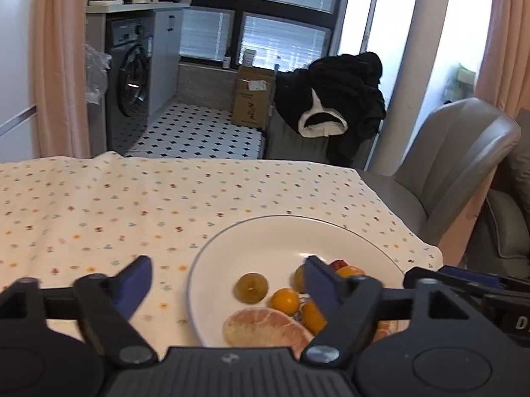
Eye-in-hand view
Q: From the camera, how far is the white plate at <267, 242>? No need to be exact.
A: 0.31 meters
Q: 0.014 meters of clearance, enough for the greenish round fruit at <252, 287>?
A: No
Q: What is the depth value of the greenish round fruit at <252, 287>? No need to be exact.
A: 0.25 meters
